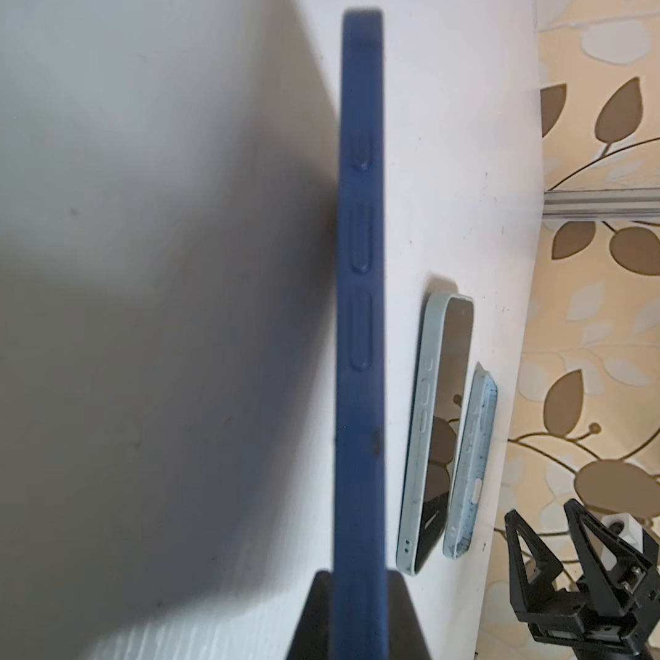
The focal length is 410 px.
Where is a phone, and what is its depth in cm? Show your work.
Position in the image: (448, 320)
Endpoints: (417, 572), (452, 292)
Size in the image = √((452 − 417)² + (572 − 292)²) = 282 px
Real size ≈ 14.5 cm
Distance = focal length × real size / size in the image = 410 × 14.5 / 282 = 21.1 cm
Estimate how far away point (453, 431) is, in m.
0.252
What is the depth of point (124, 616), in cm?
8.0
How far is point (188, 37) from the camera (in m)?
0.074
